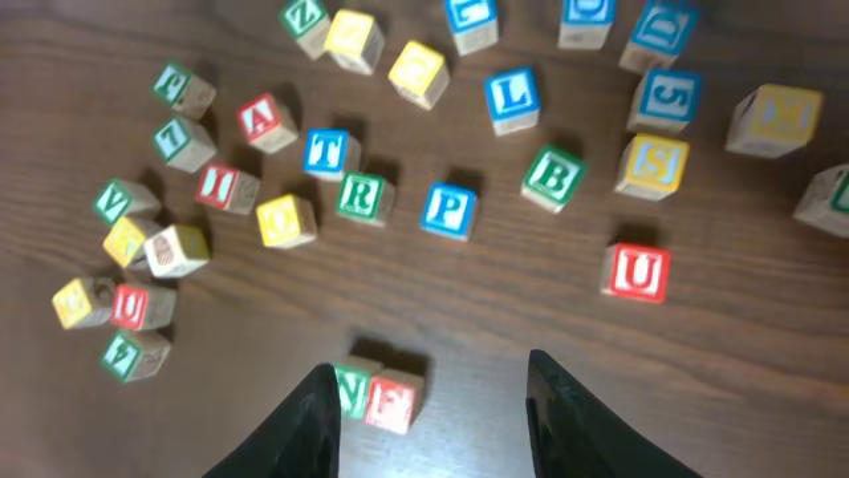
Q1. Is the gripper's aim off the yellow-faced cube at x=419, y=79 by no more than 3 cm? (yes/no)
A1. no

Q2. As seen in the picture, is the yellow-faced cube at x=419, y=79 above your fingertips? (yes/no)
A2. yes

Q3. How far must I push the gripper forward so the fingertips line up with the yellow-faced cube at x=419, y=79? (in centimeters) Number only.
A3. 24.0

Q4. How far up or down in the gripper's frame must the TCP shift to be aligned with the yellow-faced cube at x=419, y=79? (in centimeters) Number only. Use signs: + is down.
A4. -4.7

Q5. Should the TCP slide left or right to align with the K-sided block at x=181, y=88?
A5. left

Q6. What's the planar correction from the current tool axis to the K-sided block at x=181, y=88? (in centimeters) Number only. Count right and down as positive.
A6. (-19.1, -3.8)

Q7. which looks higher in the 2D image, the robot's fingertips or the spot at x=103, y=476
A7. the robot's fingertips

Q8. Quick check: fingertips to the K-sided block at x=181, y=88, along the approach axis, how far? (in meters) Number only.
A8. 0.283

